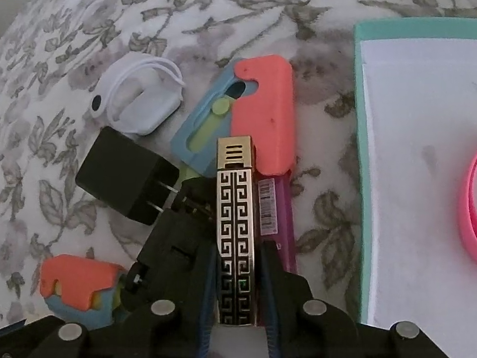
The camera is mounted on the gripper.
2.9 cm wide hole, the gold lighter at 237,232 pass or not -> Yes.
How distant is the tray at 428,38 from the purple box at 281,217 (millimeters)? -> Looks like 122 mm.
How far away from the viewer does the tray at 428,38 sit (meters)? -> Maybe 0.127 m.
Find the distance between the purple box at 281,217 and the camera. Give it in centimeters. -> Approximately 13.3 cm.
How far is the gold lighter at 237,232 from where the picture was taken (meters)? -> About 0.118 m from the camera.
